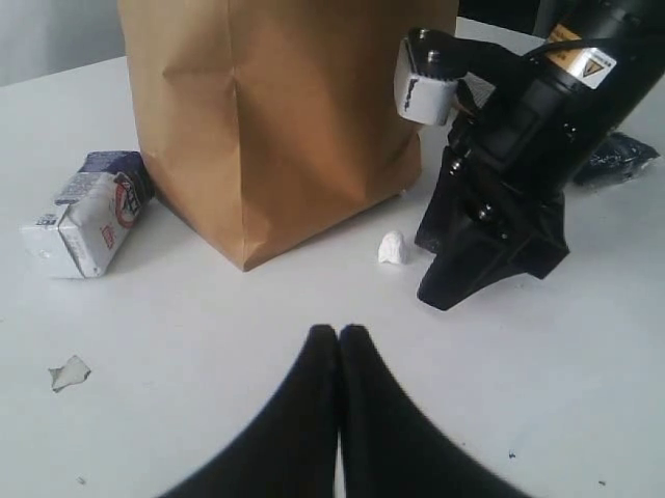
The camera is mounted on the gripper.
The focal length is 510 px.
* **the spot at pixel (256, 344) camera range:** 31.6 cm
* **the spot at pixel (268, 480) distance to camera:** 6.2 cm
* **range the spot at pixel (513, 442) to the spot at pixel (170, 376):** 19.1 cm
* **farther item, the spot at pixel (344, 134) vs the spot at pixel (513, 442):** The spot at pixel (344, 134)
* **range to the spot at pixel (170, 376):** 29.8 cm
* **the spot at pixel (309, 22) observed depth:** 28.0 cm
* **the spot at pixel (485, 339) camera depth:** 31.9 cm
